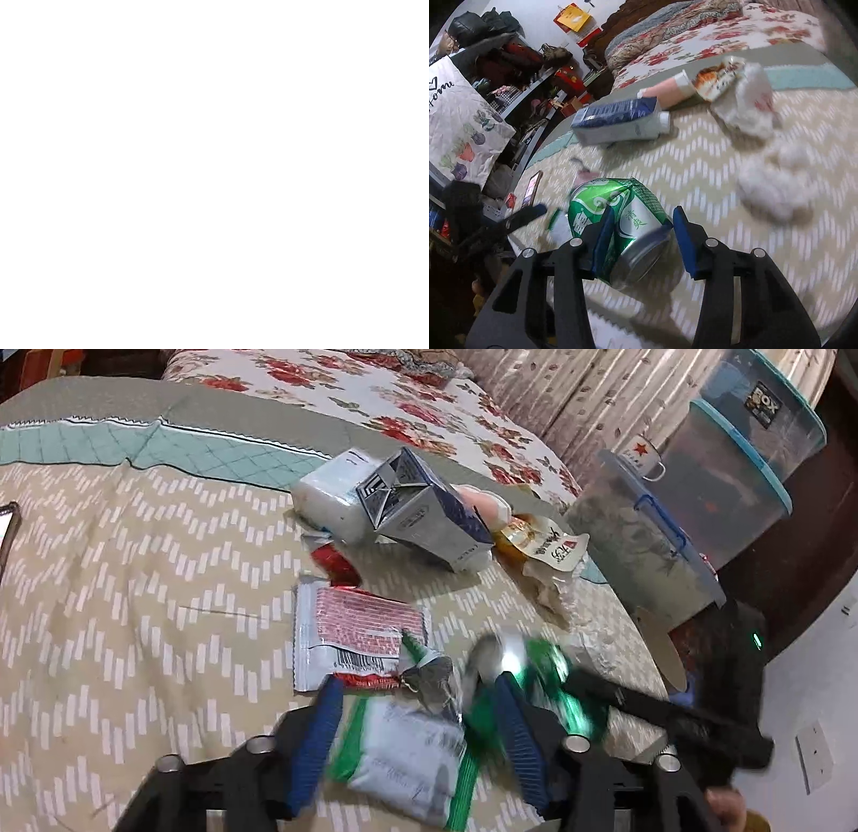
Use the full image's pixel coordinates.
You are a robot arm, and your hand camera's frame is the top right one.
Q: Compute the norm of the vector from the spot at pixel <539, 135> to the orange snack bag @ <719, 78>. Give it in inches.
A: Best guess: 56.5 inches.
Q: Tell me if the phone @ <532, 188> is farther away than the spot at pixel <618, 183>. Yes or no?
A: yes
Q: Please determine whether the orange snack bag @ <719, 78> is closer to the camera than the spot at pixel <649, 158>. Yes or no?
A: yes
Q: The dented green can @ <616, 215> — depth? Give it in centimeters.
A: It's roughly 11.7 centimeters from the lens.
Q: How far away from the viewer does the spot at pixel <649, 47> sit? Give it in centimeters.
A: Close to 100.9 centimeters.
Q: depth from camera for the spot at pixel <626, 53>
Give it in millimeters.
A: 1041 millimeters from the camera.
